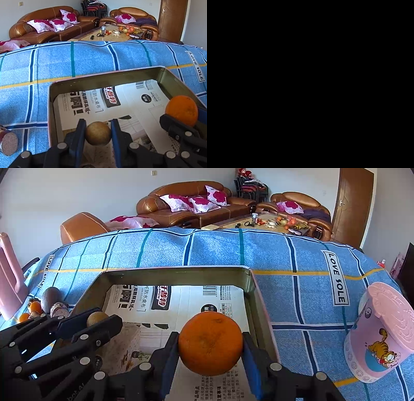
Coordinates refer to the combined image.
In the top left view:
The orange at <181, 110> to the small tan fruit at <98, 133>, how far? Measure in mm. Answer in a sentence.
Answer:
It comes to 95 mm.
Looking at this photo, what's the depth of the small tan fruit at <98, 133>? Measure in mm. Answer in a sentence.
Answer:
It's 100 mm away.
What's the range from the camera to the orange at <181, 110>? Measure in mm. Answer in a sentence.
Answer:
It's 114 mm away.
Which is the closer of the two, the surface at <129, 29> or the blue checked cloth at <22, 67>? Reply in plain English.
Answer:
The blue checked cloth at <22, 67>, by the look of it.
I need to know which of the surface at <50, 155> and the surface at <78, 5> is farther from the camera. Answer in a sentence.
Answer:
That's the surface at <78, 5>.
Quick one: the surface at <195, 109> nearer the lens than the surface at <115, 47>? Return a boolean.
Answer:
True
The surface at <64, 121> and the surface at <45, 57>: which one is nearer to the camera? Tell me briefly.
Answer:
The surface at <64, 121>, it seems.
